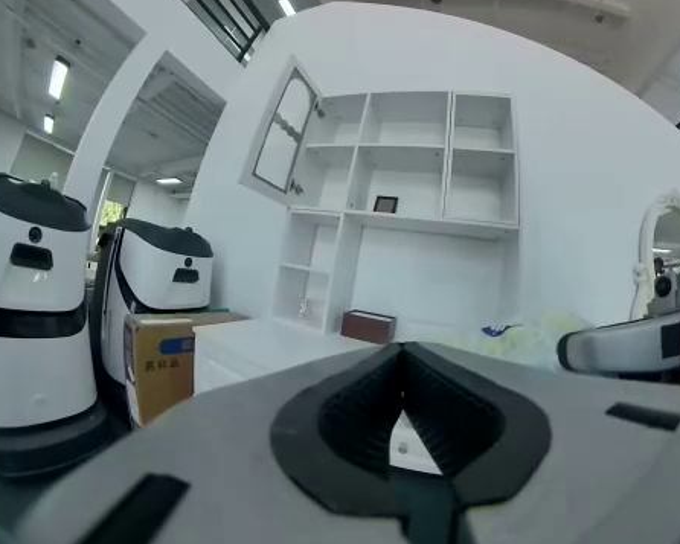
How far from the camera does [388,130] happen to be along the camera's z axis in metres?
1.088

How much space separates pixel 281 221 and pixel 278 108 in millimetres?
658

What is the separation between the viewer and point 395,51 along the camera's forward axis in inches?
41.84

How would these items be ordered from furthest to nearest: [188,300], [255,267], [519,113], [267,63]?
[267,63] → [255,267] → [188,300] → [519,113]

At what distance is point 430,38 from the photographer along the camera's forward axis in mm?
967

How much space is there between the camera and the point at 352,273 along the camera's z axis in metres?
1.123

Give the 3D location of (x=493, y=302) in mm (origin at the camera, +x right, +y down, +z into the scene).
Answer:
(656, 157, 869)

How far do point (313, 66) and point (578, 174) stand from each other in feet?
6.200

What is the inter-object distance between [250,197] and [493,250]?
58.77 inches

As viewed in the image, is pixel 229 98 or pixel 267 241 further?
pixel 229 98

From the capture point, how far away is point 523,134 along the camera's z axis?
0.772 meters

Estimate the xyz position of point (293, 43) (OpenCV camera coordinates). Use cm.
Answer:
(-55.7, -201.1, 151.9)

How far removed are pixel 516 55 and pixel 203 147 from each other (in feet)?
12.494

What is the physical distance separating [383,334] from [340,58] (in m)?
1.790

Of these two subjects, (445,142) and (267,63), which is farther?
(267,63)

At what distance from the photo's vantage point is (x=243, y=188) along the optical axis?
5.091ft

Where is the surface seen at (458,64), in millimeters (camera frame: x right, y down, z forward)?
(638, -1219, 894)

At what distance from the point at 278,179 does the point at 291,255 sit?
35.7cm

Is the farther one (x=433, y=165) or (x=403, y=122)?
(x=403, y=122)

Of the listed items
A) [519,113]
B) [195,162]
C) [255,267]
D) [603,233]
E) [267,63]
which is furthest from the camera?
[195,162]

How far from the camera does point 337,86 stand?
1218mm

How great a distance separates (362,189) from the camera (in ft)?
3.446

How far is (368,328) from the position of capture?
0.924 m
